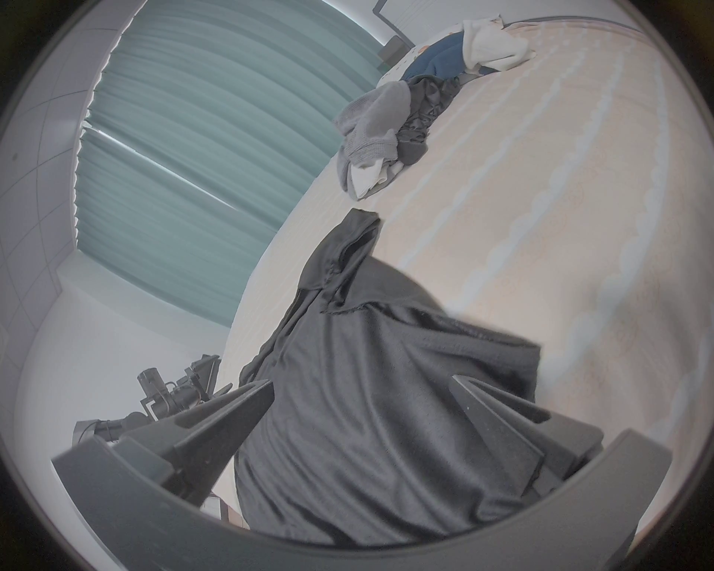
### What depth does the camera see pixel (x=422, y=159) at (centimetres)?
About 25.6 centimetres from the camera.

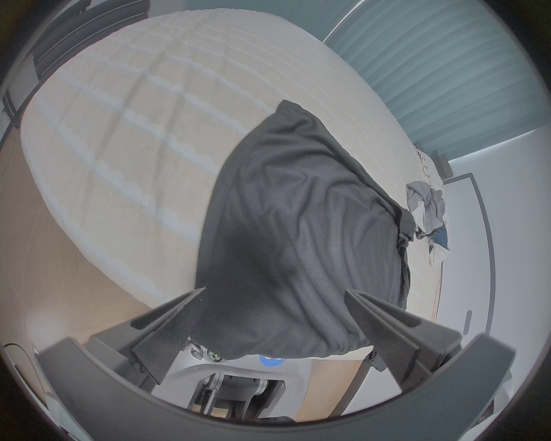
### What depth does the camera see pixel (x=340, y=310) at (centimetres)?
About 20.4 centimetres from the camera.

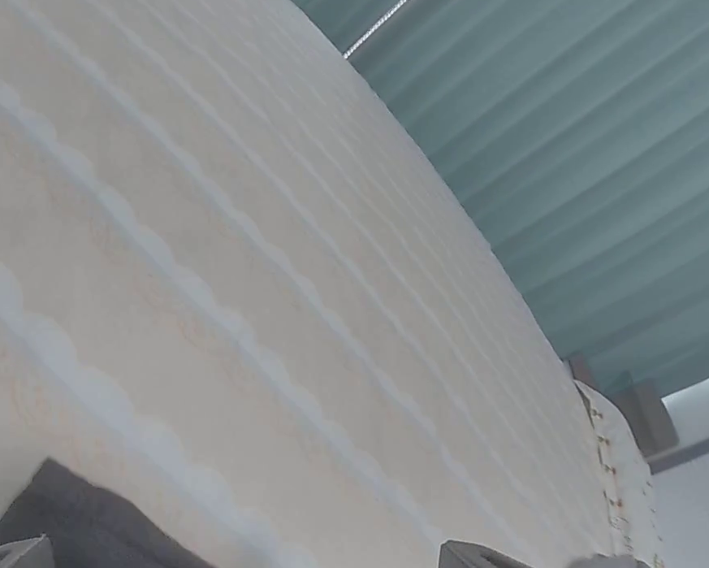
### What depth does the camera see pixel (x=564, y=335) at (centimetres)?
About 159.0 centimetres from the camera.

